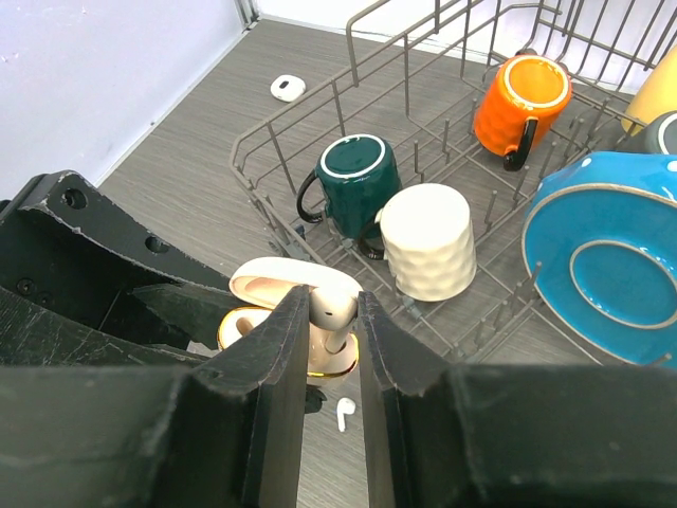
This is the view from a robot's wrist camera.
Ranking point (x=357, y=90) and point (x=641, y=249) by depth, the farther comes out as point (x=357, y=90).
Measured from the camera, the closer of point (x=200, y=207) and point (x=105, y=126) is point (x=200, y=207).
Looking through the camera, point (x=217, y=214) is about 0.570 m away.
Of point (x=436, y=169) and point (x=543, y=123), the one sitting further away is point (x=436, y=169).
